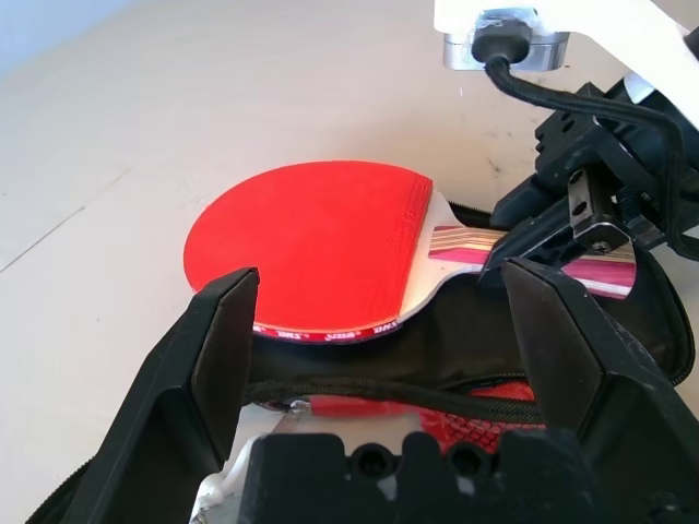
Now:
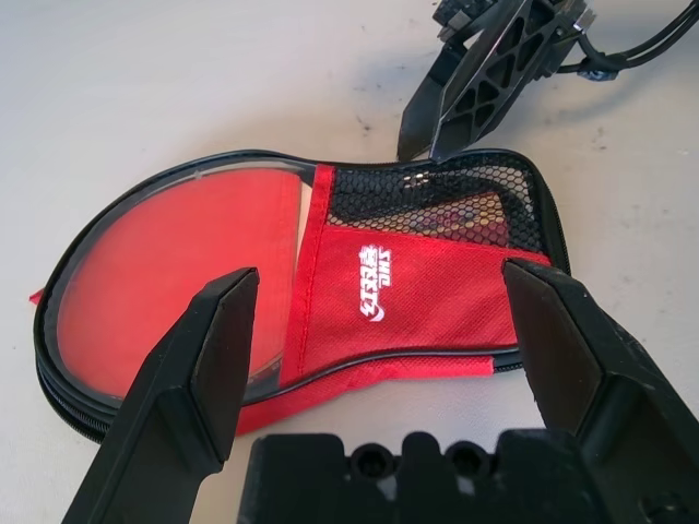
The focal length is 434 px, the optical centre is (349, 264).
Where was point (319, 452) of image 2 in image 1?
on the gripper
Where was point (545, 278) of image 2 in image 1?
on the gripper
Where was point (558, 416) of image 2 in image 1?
on the gripper
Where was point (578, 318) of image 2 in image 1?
on the gripper
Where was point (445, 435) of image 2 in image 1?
hidden
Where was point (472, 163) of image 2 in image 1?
hidden
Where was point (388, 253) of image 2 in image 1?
hidden
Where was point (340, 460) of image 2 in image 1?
on the gripper
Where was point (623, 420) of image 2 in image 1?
on the gripper
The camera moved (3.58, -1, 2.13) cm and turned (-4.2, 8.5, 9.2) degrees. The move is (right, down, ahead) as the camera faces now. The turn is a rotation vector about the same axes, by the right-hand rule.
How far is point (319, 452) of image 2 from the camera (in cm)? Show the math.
In image 1: it moves with the camera, so can't triangulate
Estimated depth ≈ 6.2 cm
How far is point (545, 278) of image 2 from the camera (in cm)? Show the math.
In image 1: it moves with the camera, so can't triangulate
Estimated depth ≈ 9.7 cm
